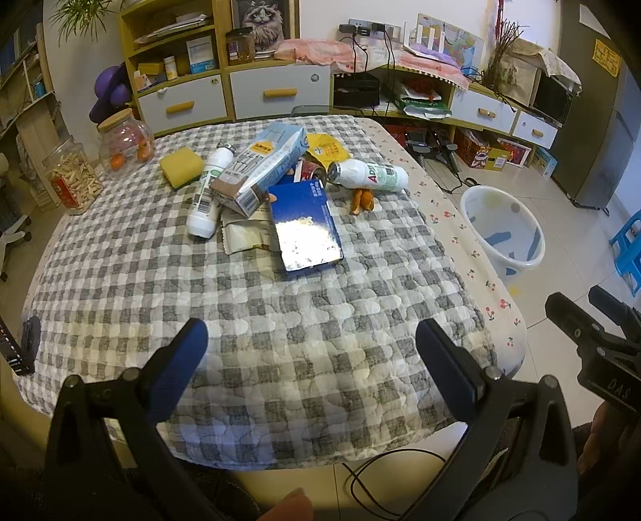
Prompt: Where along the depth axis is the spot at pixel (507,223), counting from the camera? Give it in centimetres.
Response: 38 cm

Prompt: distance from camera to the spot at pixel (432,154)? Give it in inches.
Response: 38 in

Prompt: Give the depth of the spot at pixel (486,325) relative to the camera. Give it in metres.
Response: 0.20 m

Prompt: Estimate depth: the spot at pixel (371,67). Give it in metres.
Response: 0.69 m

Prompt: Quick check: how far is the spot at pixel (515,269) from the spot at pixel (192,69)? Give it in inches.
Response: 43 in

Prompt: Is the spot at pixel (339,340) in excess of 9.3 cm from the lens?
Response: yes

